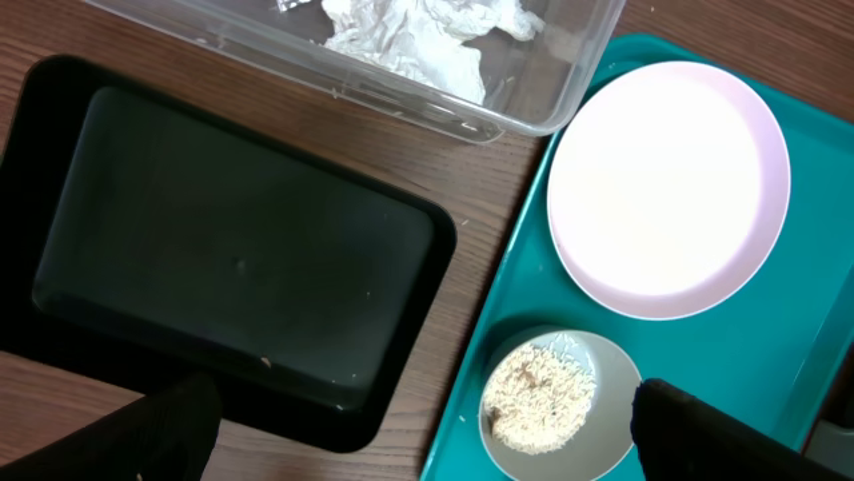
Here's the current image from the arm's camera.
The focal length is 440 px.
**If x were measured rightward from the left edge, which of the teal tray at column 751, row 354 and the image centre would have the higher x, the object or the centre?**
the object

**Would swinging the camera right bring the white bowl at column 671, row 178 closer to the middle of the image?**
yes

